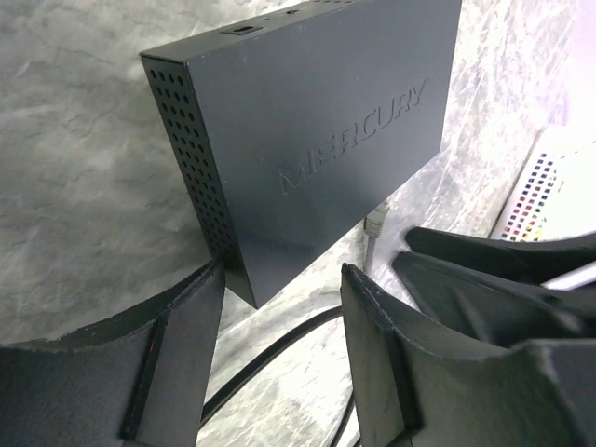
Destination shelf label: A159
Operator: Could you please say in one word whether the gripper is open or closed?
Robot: Open
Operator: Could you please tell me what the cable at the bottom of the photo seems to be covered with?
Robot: Black rubber or plastic
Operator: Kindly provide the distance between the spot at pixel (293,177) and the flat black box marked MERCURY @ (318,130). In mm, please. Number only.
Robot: 19
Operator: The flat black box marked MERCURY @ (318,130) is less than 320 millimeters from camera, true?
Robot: yes
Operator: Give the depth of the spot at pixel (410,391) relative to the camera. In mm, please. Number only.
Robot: 63
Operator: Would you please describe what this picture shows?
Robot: A black gripper is reaching toward a flat dark box marked MERCURY on a mottled grey surface, with cables nearby and a white object with colored dots off to the right.
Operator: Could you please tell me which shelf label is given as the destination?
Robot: Shelf A159
